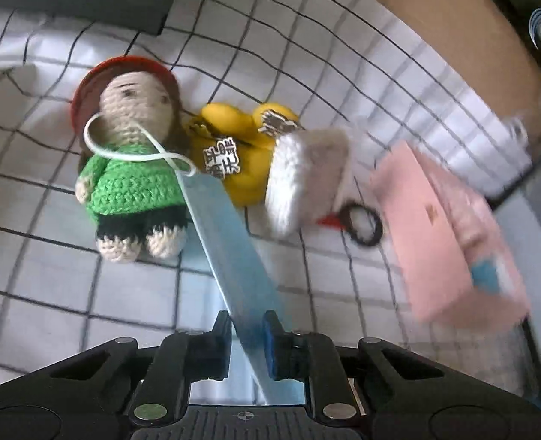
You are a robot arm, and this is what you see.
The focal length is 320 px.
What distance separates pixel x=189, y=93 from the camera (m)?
around 0.256 metres
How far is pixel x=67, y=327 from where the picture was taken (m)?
around 0.129 metres
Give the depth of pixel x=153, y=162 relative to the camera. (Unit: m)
around 0.169 metres
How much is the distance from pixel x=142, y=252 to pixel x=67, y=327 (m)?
around 0.064 metres
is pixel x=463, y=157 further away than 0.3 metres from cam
yes
